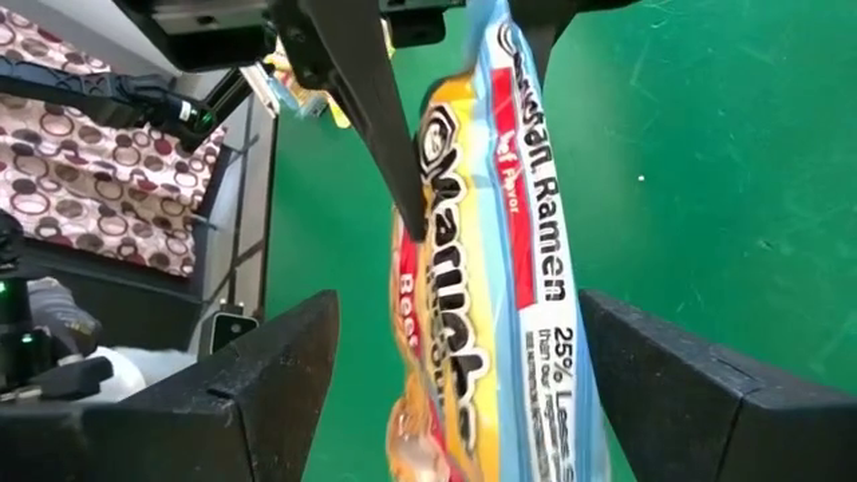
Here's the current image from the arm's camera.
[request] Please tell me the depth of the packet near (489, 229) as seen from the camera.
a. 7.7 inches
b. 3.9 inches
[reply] b.
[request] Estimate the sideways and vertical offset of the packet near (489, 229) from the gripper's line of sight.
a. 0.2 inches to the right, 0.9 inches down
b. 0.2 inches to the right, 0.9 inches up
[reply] b.
